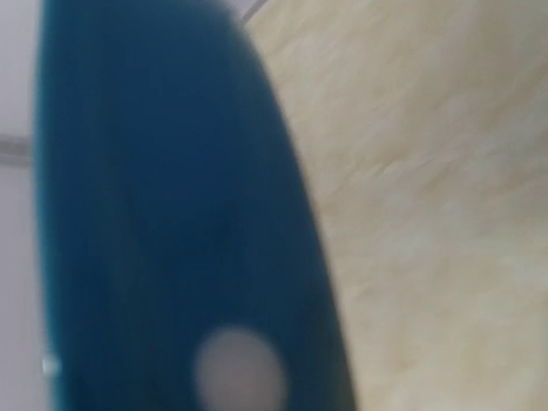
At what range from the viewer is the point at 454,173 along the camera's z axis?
0.33 metres

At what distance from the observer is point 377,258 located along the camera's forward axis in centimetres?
38.6

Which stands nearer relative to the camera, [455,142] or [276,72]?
[455,142]

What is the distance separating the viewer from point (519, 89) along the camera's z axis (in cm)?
29.9

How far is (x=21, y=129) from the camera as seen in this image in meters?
0.88

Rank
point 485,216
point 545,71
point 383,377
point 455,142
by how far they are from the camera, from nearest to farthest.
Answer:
1. point 545,71
2. point 485,216
3. point 455,142
4. point 383,377

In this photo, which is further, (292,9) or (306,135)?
(292,9)

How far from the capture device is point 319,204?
1.472 feet

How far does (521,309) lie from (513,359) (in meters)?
0.03

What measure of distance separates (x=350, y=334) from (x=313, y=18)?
0.26 meters

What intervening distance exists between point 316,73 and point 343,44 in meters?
0.04

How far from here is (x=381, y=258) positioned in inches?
14.98

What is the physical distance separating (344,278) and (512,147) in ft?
0.52

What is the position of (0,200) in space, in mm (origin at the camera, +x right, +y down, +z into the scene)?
(-442, -8, 915)

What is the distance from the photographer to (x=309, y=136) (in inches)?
18.54

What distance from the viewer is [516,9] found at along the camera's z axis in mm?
304

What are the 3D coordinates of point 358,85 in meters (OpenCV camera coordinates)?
(0.061, -0.086, 0.422)

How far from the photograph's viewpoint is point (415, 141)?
365mm

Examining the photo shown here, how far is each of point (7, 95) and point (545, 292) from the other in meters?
0.73

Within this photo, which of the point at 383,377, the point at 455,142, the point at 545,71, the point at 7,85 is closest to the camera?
the point at 545,71

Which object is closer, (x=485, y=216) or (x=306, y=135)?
(x=485, y=216)

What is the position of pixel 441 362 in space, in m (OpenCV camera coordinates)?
(0.095, 0.088, 0.326)

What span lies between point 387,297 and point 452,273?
2.22 inches
